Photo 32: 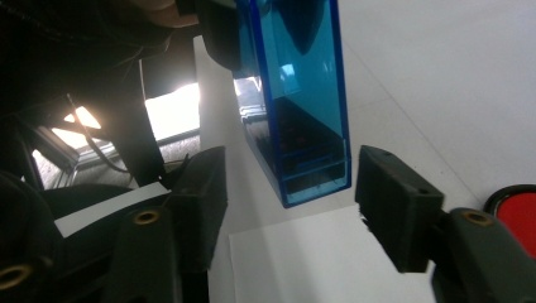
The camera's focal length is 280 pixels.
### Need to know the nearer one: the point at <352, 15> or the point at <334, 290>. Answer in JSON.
{"result": "point at <334, 290>"}

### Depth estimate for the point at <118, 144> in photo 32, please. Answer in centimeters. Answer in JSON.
{"result_cm": 42.8}

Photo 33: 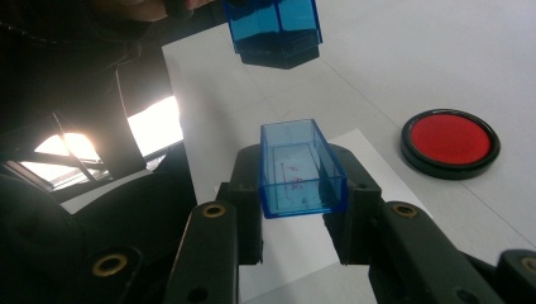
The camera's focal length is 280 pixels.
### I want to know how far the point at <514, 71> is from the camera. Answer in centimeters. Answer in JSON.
{"result_cm": 26.9}

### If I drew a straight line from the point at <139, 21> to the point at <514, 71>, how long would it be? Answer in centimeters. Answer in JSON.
{"result_cm": 36.7}

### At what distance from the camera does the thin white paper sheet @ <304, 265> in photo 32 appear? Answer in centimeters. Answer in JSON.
{"result_cm": 18.7}

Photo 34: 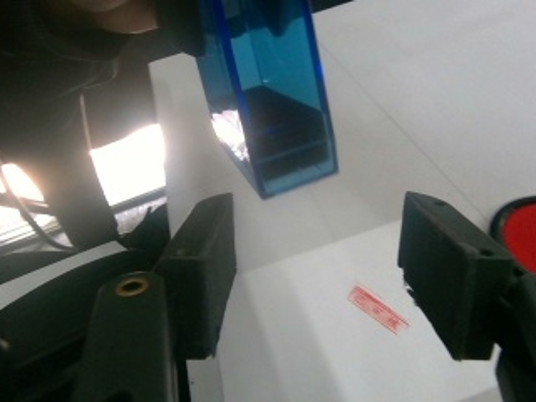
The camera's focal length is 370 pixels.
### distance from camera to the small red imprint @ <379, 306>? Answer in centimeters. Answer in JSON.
{"result_cm": 20.0}

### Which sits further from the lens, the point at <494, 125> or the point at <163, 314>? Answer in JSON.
{"result": "point at <494, 125>"}

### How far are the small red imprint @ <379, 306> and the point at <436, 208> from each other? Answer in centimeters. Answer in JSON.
{"result_cm": 12.8}

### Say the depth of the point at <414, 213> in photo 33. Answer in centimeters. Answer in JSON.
{"result_cm": 6.9}

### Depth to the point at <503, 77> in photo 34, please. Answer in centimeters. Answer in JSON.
{"result_cm": 30.7}

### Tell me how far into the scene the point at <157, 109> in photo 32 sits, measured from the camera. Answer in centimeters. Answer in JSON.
{"result_cm": 131.1}

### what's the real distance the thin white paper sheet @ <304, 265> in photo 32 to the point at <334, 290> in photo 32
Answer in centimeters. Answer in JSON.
{"result_cm": 2.4}

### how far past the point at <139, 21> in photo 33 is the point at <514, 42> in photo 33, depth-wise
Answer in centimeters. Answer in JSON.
{"result_cm": 3.9}

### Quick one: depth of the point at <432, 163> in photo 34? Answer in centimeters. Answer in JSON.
{"result_cm": 26.1}

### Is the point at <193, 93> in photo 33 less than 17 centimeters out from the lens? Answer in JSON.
{"result": false}

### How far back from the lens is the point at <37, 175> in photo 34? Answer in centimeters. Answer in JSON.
{"result_cm": 41.7}

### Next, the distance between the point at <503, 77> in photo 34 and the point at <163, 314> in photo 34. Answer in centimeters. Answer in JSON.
{"result_cm": 35.5}

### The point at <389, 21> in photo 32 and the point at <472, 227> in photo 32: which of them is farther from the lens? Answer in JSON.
{"result": "point at <389, 21> in photo 32"}

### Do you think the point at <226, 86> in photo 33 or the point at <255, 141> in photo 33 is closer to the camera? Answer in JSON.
{"result": "point at <255, 141> in photo 33"}

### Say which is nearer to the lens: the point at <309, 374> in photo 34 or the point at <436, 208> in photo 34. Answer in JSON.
{"result": "point at <436, 208> in photo 34"}

